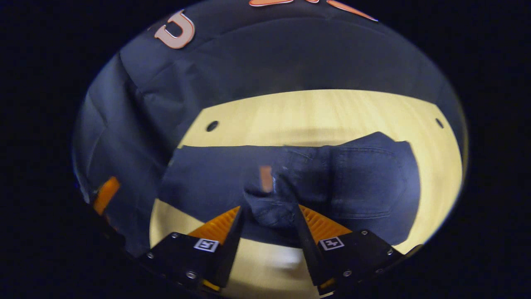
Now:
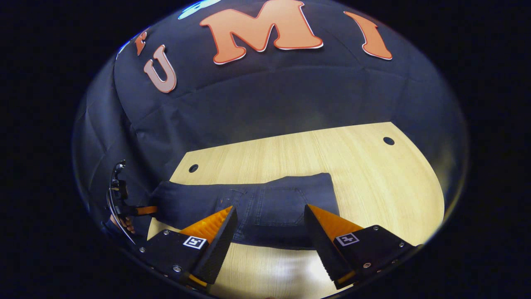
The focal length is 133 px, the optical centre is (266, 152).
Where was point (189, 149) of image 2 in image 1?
[207, 105]
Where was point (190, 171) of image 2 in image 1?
[207, 130]
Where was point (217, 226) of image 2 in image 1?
on the gripper
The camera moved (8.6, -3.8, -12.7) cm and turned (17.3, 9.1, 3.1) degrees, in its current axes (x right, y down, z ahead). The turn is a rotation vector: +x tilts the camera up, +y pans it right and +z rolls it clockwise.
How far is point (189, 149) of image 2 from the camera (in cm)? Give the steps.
In image 1: (207, 105)
Lens distortion: too large to triangulate
Depth: about 71.7 cm
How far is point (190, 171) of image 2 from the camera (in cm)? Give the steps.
In image 1: (207, 130)
Lens distortion: too large to triangulate
Depth: about 54.6 cm
